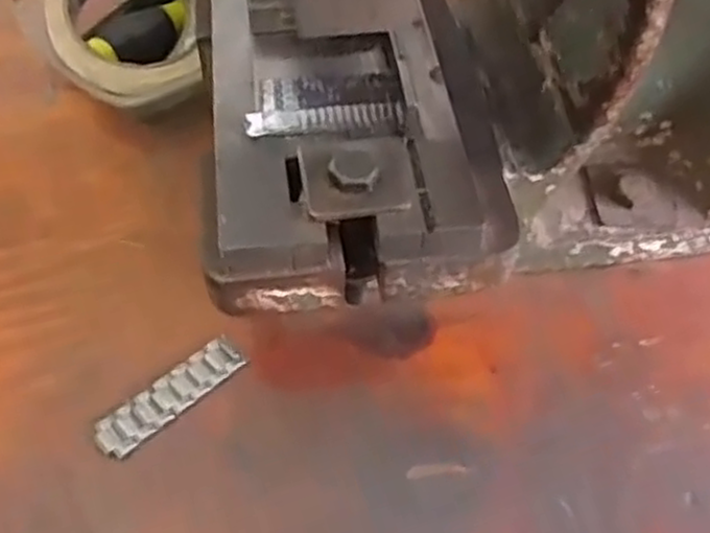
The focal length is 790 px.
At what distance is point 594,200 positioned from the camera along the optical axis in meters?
0.406

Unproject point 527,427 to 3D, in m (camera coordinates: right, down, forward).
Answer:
(0.078, 0.073, 0.356)

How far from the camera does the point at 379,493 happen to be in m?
0.338

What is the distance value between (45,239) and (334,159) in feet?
0.647

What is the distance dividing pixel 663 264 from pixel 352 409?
184mm

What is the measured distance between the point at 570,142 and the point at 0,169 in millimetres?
319

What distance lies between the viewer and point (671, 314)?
396mm

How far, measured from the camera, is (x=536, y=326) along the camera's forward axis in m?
0.391

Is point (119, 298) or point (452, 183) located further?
point (119, 298)

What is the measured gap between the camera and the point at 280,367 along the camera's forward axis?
14.63 inches

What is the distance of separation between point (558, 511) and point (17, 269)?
292 millimetres

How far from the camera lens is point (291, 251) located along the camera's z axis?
0.301m

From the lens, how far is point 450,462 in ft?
1.130

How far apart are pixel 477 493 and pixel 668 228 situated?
0.170 meters

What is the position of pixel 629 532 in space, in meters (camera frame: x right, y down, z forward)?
(0.115, 0.112, 0.334)

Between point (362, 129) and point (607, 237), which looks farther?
point (607, 237)

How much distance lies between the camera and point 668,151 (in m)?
0.426

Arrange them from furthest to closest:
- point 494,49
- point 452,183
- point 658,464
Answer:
point 494,49 > point 658,464 > point 452,183

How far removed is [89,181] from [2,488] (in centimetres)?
18.3

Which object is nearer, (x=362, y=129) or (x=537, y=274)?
(x=362, y=129)

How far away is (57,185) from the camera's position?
1.465ft

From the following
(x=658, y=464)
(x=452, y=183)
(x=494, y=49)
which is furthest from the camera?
(x=494, y=49)

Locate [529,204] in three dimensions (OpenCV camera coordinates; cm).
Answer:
(8.0, -2.8, 36.4)
